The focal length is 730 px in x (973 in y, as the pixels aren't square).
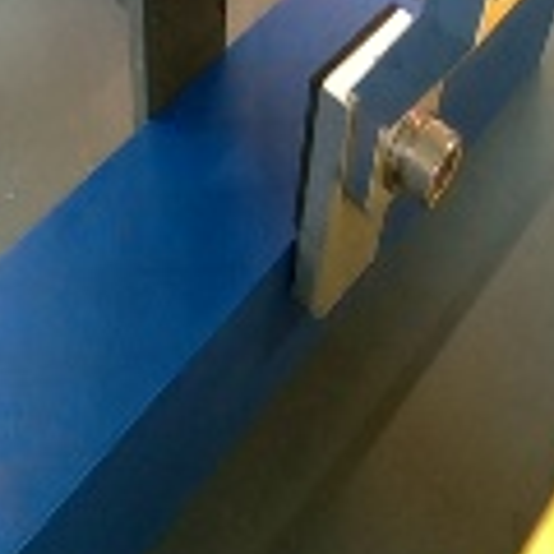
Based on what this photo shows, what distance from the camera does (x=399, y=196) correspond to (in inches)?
6.79

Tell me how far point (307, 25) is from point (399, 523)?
0.08m

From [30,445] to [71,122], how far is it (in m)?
0.10

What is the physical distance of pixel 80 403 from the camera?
0.375ft

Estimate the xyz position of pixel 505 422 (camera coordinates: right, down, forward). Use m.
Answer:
(0.049, 0.024, 0.160)

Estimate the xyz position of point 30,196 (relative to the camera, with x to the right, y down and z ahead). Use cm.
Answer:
(-6.4, -1.6, 18.4)

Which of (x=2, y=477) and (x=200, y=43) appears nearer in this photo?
(x=2, y=477)

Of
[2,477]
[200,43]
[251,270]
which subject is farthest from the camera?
[200,43]

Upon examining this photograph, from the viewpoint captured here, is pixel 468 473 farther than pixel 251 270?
Yes

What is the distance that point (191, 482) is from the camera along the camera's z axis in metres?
0.14

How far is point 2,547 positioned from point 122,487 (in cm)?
2.2

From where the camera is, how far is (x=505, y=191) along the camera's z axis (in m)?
0.19

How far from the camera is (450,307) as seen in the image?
0.17 metres

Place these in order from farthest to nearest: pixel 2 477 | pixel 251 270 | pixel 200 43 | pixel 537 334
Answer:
pixel 537 334 → pixel 200 43 → pixel 251 270 → pixel 2 477

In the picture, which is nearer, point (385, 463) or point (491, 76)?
point (385, 463)

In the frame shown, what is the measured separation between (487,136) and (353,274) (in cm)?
8.5

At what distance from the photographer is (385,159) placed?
0.11 meters

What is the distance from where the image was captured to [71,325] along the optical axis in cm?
12.2

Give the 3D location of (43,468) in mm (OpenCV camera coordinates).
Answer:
(-36, 22, 109)

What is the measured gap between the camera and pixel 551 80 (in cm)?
21.3

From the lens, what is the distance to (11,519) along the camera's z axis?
104mm

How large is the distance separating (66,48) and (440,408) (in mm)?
132
